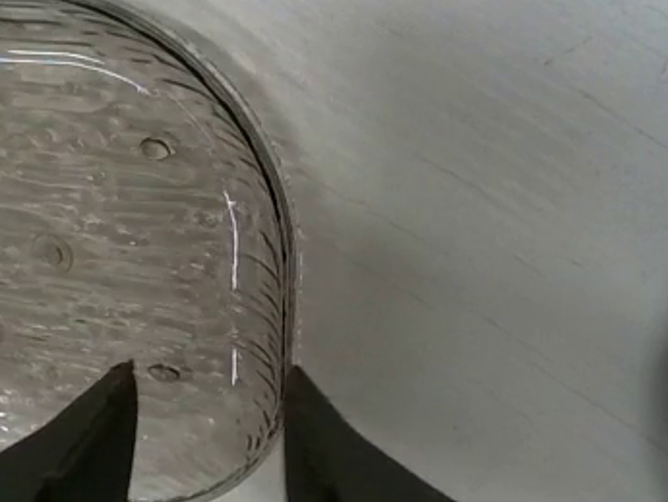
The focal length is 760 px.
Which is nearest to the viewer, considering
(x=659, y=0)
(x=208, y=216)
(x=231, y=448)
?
(x=659, y=0)

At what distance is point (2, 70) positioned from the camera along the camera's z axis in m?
0.168

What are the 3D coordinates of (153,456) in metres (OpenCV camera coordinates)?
(-0.051, 0.058, 0.208)

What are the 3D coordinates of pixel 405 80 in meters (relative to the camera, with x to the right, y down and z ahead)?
(0.015, -0.037, 0.171)

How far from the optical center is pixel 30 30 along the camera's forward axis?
167 mm

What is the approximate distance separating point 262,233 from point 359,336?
0.039 m

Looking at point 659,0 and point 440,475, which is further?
point 440,475

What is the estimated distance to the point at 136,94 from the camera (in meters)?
0.167

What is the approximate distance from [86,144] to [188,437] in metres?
0.084

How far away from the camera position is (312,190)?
7.30 inches

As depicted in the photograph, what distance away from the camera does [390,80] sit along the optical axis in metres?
0.172

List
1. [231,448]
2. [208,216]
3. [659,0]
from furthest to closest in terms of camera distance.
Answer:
[231,448] > [208,216] > [659,0]

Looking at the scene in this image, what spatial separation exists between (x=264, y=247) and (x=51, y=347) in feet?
0.223

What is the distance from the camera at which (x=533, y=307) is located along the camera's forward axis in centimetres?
18.5

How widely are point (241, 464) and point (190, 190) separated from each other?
0.079 metres

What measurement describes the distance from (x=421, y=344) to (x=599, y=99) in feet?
0.231

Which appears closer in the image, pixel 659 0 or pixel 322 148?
pixel 659 0

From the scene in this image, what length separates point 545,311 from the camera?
0.608 feet

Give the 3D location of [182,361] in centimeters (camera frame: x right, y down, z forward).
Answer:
(-4.0, 2.9, 19.4)

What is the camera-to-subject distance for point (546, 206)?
0.576 feet

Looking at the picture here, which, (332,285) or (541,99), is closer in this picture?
(541,99)

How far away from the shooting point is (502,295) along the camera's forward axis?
0.610 feet

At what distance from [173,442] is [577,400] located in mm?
106
